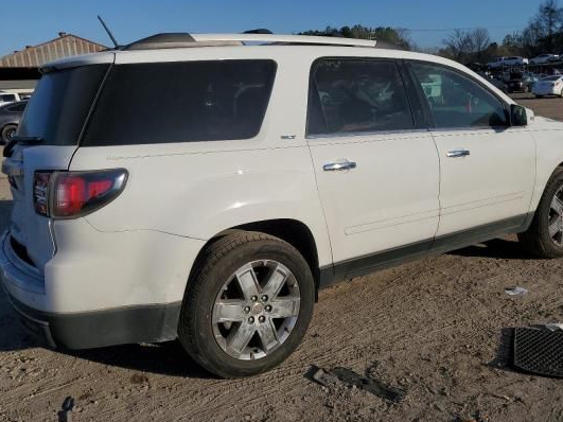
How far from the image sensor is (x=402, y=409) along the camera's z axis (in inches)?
119

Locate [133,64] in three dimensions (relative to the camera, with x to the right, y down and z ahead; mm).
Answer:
(-782, -774, 3137)

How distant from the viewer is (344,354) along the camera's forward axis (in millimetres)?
3658

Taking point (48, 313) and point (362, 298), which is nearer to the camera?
point (48, 313)

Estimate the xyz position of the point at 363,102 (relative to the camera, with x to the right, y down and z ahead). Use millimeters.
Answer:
(553, -735, 3961)

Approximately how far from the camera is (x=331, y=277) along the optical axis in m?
3.75

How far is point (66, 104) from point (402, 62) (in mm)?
2361

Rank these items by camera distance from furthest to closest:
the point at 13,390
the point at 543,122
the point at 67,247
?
the point at 543,122 > the point at 13,390 > the point at 67,247

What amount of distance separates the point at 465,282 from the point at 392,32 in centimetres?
4951

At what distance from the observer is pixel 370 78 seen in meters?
4.06

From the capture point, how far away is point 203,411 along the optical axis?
3.10 meters

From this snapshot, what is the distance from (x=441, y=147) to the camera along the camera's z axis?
4.18 m

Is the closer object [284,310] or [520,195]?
[284,310]

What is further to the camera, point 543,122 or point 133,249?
point 543,122

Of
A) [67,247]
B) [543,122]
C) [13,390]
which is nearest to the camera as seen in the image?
[67,247]

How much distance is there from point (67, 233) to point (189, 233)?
59 cm

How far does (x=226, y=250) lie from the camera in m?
3.18

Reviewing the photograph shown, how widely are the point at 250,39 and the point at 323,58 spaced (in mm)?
492

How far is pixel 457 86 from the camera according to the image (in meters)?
4.58

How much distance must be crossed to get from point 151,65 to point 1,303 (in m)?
2.66

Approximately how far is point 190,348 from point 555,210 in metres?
3.59

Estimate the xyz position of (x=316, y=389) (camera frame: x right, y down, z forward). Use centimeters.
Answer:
(20, 101, 327)

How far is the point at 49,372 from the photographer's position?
3.64m
